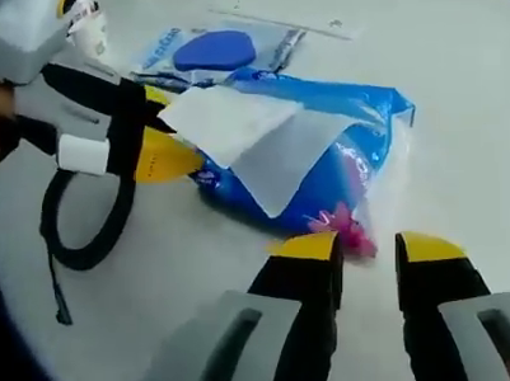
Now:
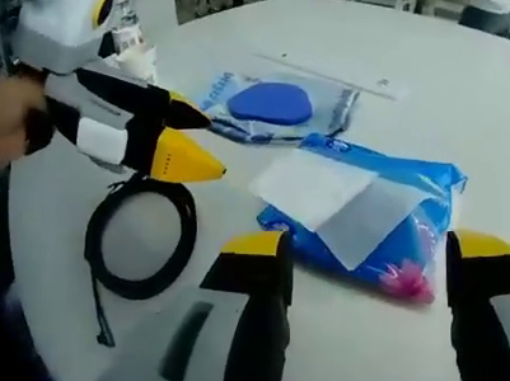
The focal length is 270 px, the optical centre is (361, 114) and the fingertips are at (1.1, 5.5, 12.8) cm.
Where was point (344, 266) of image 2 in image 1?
[264, 212]
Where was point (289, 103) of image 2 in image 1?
[232, 48]
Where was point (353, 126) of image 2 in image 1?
[294, 63]
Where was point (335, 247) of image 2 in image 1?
[254, 188]
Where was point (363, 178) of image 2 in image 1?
[287, 109]
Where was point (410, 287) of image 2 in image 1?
[346, 236]
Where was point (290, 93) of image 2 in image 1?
[235, 39]
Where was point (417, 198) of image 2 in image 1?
[344, 124]
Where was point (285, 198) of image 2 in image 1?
[196, 129]
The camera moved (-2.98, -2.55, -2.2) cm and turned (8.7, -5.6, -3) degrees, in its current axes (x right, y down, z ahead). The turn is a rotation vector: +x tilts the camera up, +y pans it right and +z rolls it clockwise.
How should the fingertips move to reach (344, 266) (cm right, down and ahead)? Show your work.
Same point in image 1: (264, 212)
Lens distortion: too large to triangulate
Depth ≈ 15.0 cm
Right of the camera ≈ -1.1 cm
Down from the camera ≈ 9.6 cm
Offset = (right, down, depth) - fingertips = (-1.1, 9.6, 15.0) - (1.1, 5.5, 12.8) = (-2.2, 4.1, 2.2) cm
Would the fingertips close on that exact spot? no
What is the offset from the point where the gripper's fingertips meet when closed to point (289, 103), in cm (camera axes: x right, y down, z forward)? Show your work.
Same point in image 1: (232, 48)
Lens distortion: too large to triangulate
Depth ≈ 32.6 cm
Right of the camera ≈ -9.0 cm
Down from the camera ≈ -1.3 cm
Offset = (right, down, depth) - fingertips = (-9.0, -1.3, 32.6) - (1.1, 5.5, 12.8) = (-10.1, -6.8, 19.8) cm
Would the fingertips close on that exact spot? no
